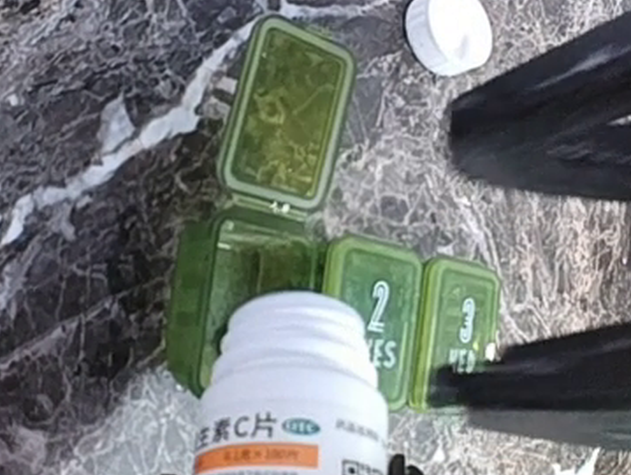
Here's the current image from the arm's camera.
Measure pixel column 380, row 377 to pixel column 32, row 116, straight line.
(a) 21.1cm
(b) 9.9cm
(b)
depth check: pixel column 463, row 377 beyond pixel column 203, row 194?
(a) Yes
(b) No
(b)
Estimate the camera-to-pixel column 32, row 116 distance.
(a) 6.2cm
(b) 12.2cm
(b)
